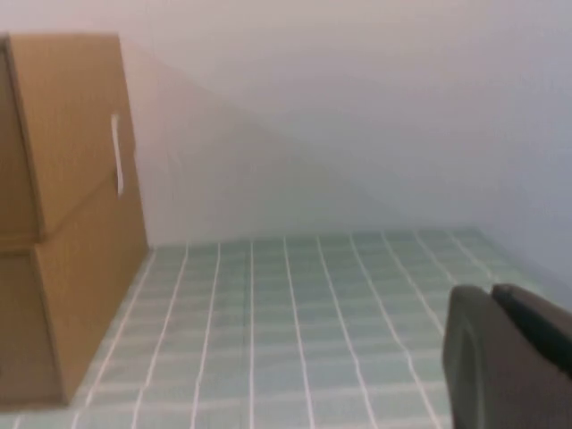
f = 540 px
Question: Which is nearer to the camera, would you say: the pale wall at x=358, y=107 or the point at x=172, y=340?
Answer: the point at x=172, y=340

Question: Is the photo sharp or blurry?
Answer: Soft and slightly blurry

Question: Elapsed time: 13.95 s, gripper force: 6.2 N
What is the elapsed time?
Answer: The elapsed time is 13.95 s.

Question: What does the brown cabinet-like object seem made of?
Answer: Wood

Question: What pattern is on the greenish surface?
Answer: A grid of pale lines

